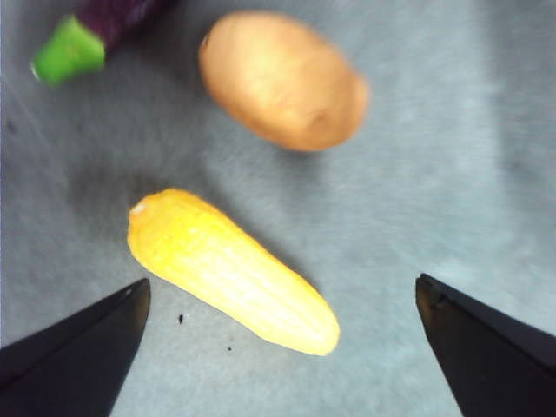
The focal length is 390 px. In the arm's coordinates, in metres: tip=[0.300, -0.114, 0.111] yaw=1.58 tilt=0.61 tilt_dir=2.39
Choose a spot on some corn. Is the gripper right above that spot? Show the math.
Corn: pixel (230, 270)
Spot straight below the gripper: (230, 274)
Gap right in the picture ≈ 0.000 m
Gap up in the picture ≈ 0.002 m
Picture right, in the arm's axes = (cos(yaw), sin(yaw)) = (cos(1.58), sin(1.58)) = (-0.009, 1.000)
Picture up, in the arm's axes = (-sin(yaw), cos(yaw)) = (-1.000, -0.009)
Move = gap right × picture right + gap up × picture up = 0.000 × (-0.009, 1.000) + 0.002 × (-1.000, -0.009) = (-0.002, 0.000) m
Goal = tip + move = (0.300, -0.114) + (-0.002, 0.000) = (0.298, -0.114) m
Distance to move = √((-0.002)² + 0.000²) = 0.002 m
Lined up (within 0.02 m)? 0.002 < 0.02, so yes
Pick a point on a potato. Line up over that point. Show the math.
Potato: pixel (283, 79)
Spot straight below the gripper: (230, 274)
Gap right in the picture ≈ 0.020 m
Gap up in the picture ≈ 0.092 m
Picture right, in the arm's axes = (cos(yaw), sin(yaw)) = (cos(1.58), sin(1.58)) = (-0.009, 1.000)
Picture up, in the arm's axes = (-sin(yaw), cos(yaw)) = (-1.000, -0.009)
Move = gap right × picture right + gap up × picture up = 0.020 × (-0.009, 1.000) + 0.092 × (-1.000, -0.009) = (-0.092, 0.019) m
Goal = tip + move = (0.300, -0.114) + (-0.092, 0.019) = (0.208, -0.095) m
Distance to move = √((-0.092)² + 0.019²) = 0.094 m
Lined up before the move (within 0.02 m)? 0.094 ≥ 0.02, so no
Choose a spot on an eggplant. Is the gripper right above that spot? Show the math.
Eggplant: pixel (86, 35)
Spot straight below the gripper: (230, 274)
Gap right in the picture ≈ -0.063 m
Gap up in the picture ≈ 0.109 m
Picture right, in the arm's axes = (cos(yaw), sin(yaw)) = (cos(1.58), sin(1.58)) = (-0.009, 1.000)
Picture up, in the arm's axes = (-sin(yaw), cos(yaw)) = (-1.000, -0.009)
Move = gap right × picture right + gap up × picture up = -0.063 × (-0.009, 1.000) + 0.109 × (-1.000, -0.009) = (-0.108, -0.064) m
Goal = tip + move = (0.300, -0.114) + (-0.108, -0.064) = (0.192, -0.178) m
Distance to move = √((-0.108)² + (-0.064)²) = 0.126 m
Lined up (within 0.02 m)? 0.126 ≥ 0.02, so no
